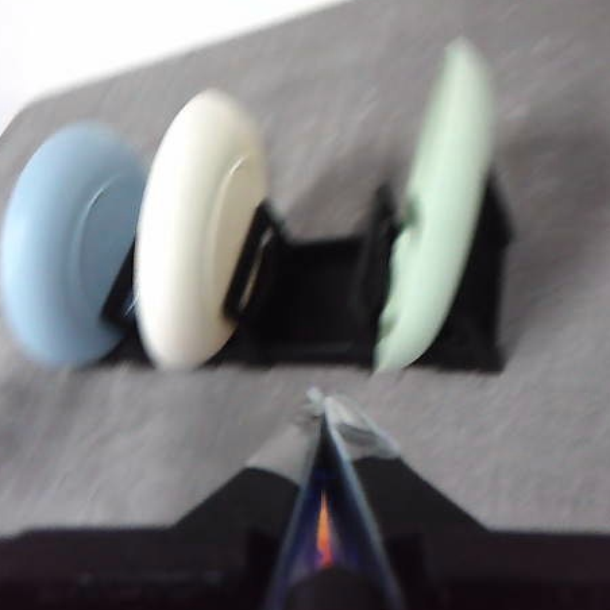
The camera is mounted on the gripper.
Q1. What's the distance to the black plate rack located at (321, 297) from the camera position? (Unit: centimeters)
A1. 48.9cm

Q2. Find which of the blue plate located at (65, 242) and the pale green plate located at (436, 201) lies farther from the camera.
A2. the blue plate

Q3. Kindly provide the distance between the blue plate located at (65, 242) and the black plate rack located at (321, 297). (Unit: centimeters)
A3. 19.5cm

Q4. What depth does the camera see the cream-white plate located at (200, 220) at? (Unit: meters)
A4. 0.361m

